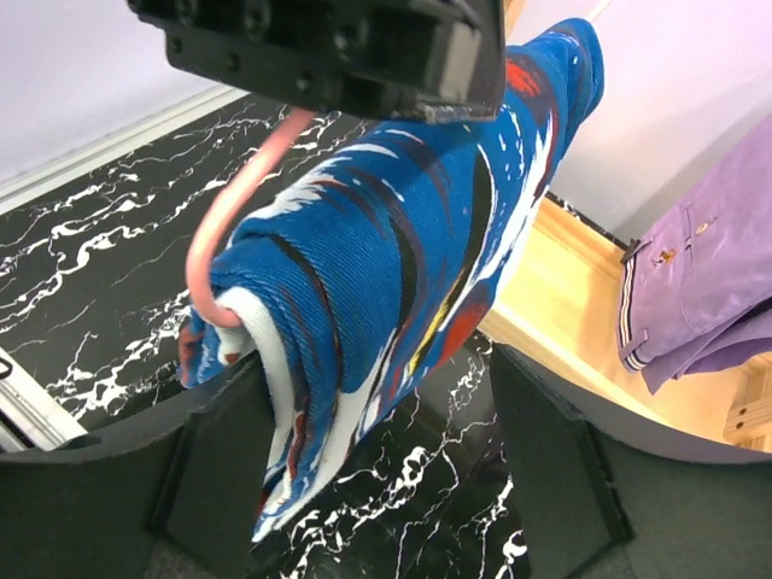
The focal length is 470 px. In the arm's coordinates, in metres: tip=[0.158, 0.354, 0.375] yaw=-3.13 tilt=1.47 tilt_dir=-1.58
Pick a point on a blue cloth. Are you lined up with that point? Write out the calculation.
Blue cloth: pixel (357, 280)
Where the gripper would land if lowered straight down: (308, 529)
Gap right in the picture ≈ -0.013 m, after correcting for the viewing angle (in raw pixels, the point is right of the landing spot)
Gap up in the picture ≈ 0.011 m
Picture right, in the arm's axes = (cos(yaw), sin(yaw)) = (cos(-3.13), sin(-3.13)) = (-1.000, -0.012)
Picture up, in the arm's axes = (-sin(yaw), cos(yaw)) = (0.012, -1.000)
Move = gap right * picture right + gap up * picture up = -0.013 * (-1.000, -0.012) + 0.011 * (0.012, -1.000) = (0.013, -0.011) m
Target = tip + move = (0.158, 0.354) + (0.013, -0.011) = (0.171, 0.343) m
Length of the move = sqrt(0.013^2 + (-0.011)^2) = 0.017 m
Lined up (within 0.02 m)? 0.017 < 0.02, so yes
